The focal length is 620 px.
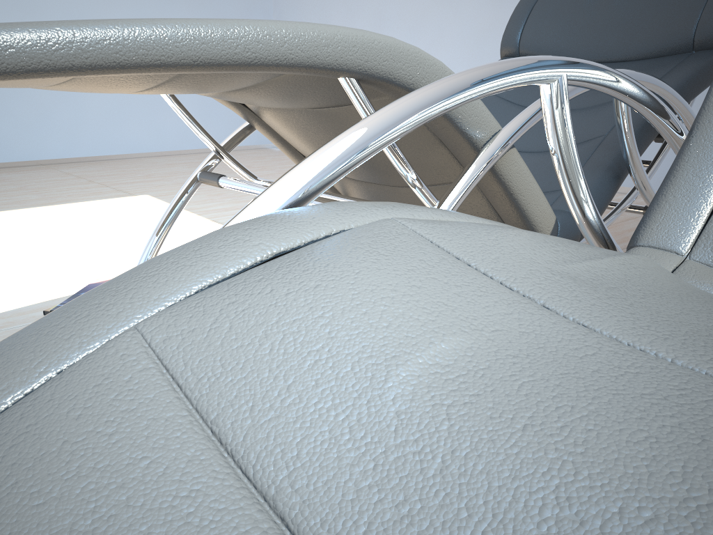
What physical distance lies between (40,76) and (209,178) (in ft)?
2.70

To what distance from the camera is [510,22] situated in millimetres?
2114

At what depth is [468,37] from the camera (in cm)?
444

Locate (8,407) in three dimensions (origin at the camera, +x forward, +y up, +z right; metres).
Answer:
(0.29, -0.07, -0.16)

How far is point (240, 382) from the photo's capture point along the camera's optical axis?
28 cm

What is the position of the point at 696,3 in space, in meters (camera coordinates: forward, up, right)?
(1.70, 0.72, 0.94)

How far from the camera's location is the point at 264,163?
17.0ft

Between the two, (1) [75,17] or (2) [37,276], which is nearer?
(2) [37,276]

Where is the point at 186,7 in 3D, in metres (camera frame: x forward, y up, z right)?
(5.53, 2.33, -1.52)

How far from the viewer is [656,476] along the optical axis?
203 millimetres

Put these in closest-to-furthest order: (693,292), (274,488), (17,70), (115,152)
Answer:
1. (274,488)
2. (693,292)
3. (17,70)
4. (115,152)

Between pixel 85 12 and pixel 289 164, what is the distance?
2.04 m

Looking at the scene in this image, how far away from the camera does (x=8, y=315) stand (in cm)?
176

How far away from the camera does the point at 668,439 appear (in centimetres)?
22

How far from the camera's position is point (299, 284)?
327 millimetres

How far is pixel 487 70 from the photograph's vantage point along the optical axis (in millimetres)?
636

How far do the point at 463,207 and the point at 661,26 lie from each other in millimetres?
974

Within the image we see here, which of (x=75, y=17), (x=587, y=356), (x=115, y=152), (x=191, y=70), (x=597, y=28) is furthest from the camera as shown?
(x=115, y=152)

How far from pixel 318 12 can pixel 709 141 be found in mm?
5260

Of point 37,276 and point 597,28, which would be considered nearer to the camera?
point 597,28

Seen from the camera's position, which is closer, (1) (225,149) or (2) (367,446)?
(2) (367,446)

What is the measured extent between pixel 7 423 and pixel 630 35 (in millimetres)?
1976

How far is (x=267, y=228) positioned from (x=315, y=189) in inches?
4.5
